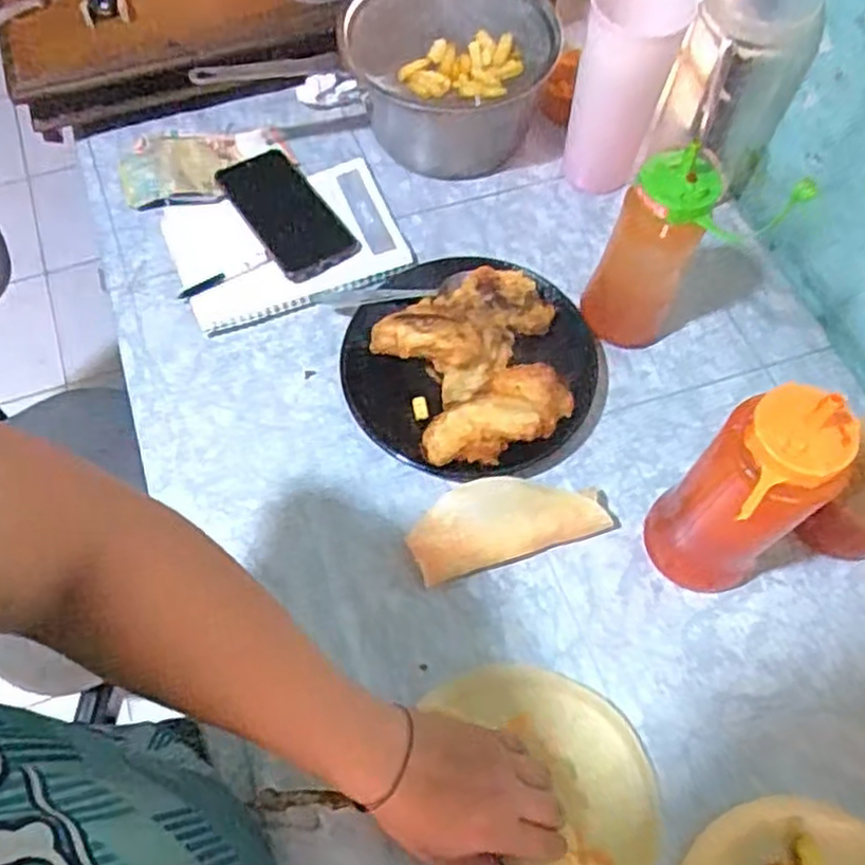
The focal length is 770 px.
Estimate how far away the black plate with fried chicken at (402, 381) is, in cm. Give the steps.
Opposite edges: (338, 368), (606, 368)
Physical size across the view: about 23.4 cm
Size in the image = 606 - 338 = 268 px
Distance from the camera = focal length * physical size / size in the image = 770 * 23.4 / 268 = 67.2 cm
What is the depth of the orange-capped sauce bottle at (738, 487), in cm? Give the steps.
Opposite edges: (663, 576), (843, 396)
Physical size across the view: about 17.3 cm
Size in the image = sqrt((843 - 663)^2 + (576 - 396)^2) = 255 px
Distance from the camera = focal length * physical size / size in the image = 770 * 17.3 / 255 = 52.2 cm
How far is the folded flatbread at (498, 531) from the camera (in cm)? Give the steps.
Opposite edges: (408, 550), (601, 492)
Physical size across the view: about 16.0 cm
Size in the image = sqrt((601 - 408)^2 + (550 - 492)^2) = 202 px
Distance from the camera = focal length * physical size / size in the image = 770 * 16.0 / 202 = 61.0 cm
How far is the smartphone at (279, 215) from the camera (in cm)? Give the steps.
Opposite edges: (245, 160), (328, 269)
Physical size across the view: about 13.6 cm
Size in the image = sqrt((328 - 245)^2 + (269 - 160)^2) = 137 px
Distance from the camera = focal length * physical size / size in the image = 770 * 13.6 / 137 = 76.4 cm
